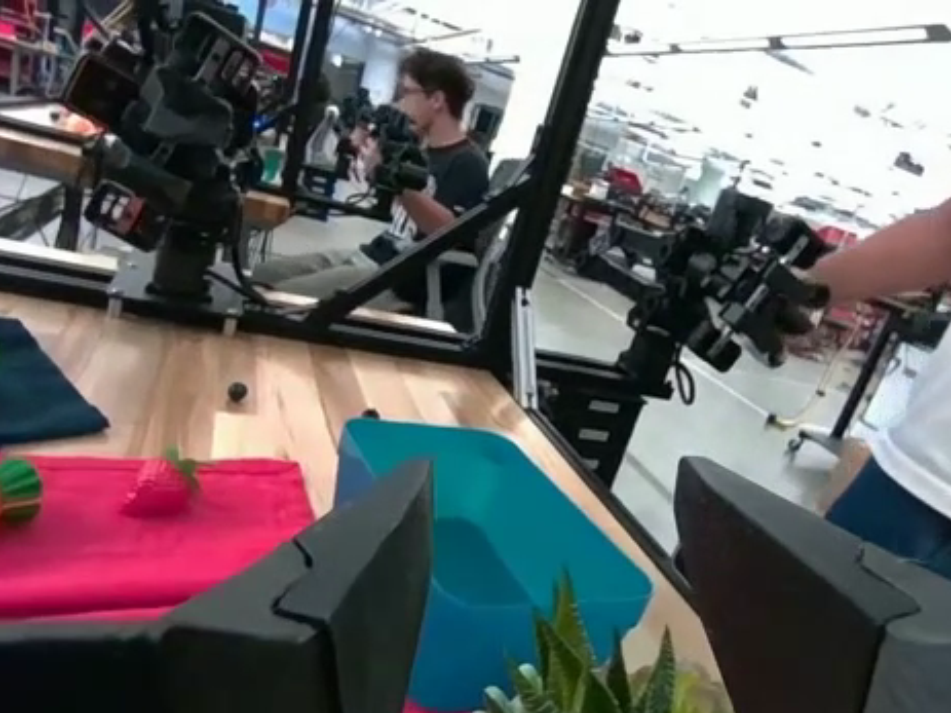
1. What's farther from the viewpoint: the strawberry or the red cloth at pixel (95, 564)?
strawberry
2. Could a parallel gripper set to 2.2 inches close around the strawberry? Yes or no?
Yes
